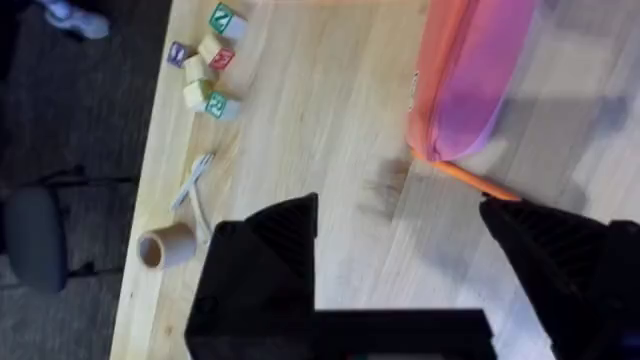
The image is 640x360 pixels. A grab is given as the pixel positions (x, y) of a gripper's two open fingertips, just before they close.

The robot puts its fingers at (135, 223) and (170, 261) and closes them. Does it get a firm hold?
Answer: No

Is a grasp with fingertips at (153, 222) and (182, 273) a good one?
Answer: Yes

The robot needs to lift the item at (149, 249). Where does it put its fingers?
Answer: [[162, 221], [174, 273]]

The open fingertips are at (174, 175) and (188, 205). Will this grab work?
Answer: No

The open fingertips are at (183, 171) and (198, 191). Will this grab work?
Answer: Yes

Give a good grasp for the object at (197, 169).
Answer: [[191, 160], [206, 181]]

